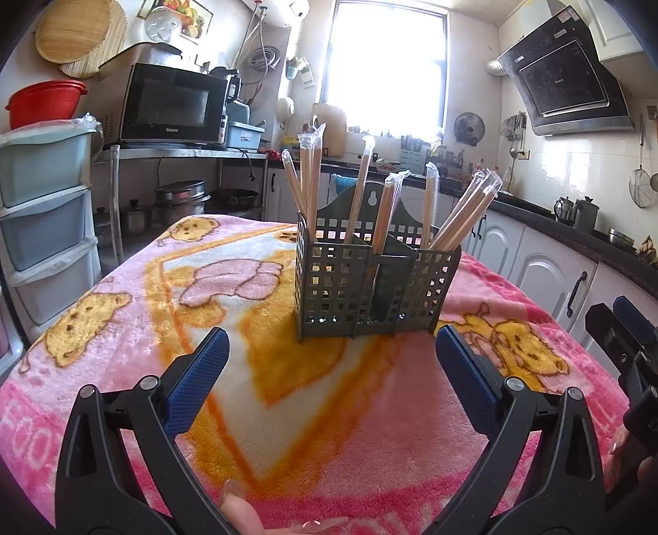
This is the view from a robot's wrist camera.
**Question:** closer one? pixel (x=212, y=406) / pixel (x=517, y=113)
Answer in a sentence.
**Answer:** That's pixel (x=212, y=406).

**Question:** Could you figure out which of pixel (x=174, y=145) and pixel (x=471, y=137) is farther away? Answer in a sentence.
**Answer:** My answer is pixel (x=471, y=137).

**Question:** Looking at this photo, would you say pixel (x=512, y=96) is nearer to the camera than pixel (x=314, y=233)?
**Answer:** nope

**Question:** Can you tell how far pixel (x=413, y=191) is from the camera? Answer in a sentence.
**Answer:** It's roughly 1.50 m from the lens.

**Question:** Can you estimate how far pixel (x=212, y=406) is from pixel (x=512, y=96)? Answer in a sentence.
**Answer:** I'd say 2.56 m.

